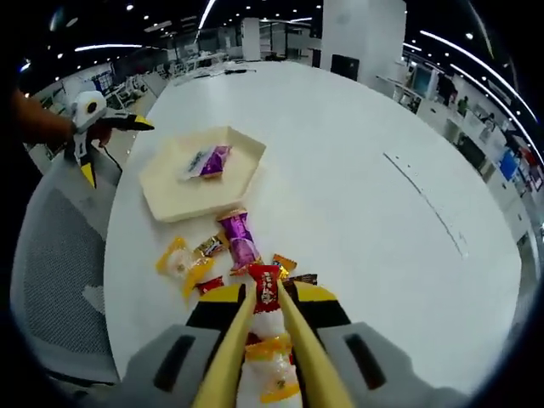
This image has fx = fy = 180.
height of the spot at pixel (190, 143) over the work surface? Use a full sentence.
Relative to the work surface, the height of the spot at pixel (190, 143) is 2.0 cm.
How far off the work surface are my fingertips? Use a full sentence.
The tool tip's height over the work surface is 6.2 cm.
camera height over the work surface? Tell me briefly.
The camera is 19.7 cm above the work surface.
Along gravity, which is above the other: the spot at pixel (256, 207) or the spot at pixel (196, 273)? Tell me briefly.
The one that's higher is the spot at pixel (196, 273).
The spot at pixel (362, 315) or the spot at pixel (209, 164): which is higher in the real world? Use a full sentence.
Of the spot at pixel (362, 315) and the spot at pixel (209, 164), the spot at pixel (209, 164) is higher.
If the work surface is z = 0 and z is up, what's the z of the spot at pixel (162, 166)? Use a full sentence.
Measured up from the work surface, the spot at pixel (162, 166) is at 1.6 cm.
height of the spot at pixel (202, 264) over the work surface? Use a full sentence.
The spot at pixel (202, 264) is 2.2 cm above the work surface.
